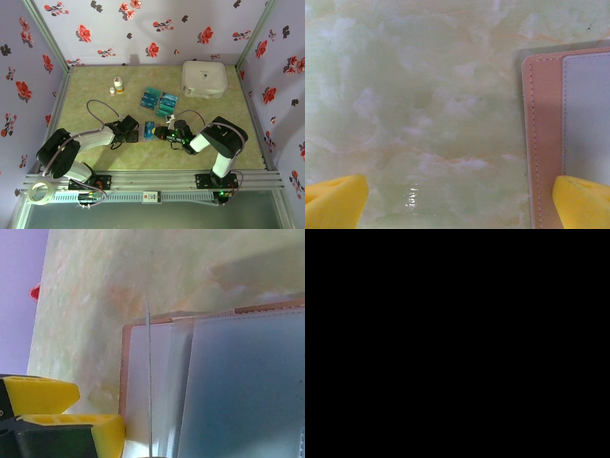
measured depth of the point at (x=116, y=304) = 24.9cm
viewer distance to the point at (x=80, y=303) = 33.4cm
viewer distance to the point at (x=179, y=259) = 17.8cm
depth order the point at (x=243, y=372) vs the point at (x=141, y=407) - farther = The point at (x=141, y=407)
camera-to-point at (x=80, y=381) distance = 29.7cm
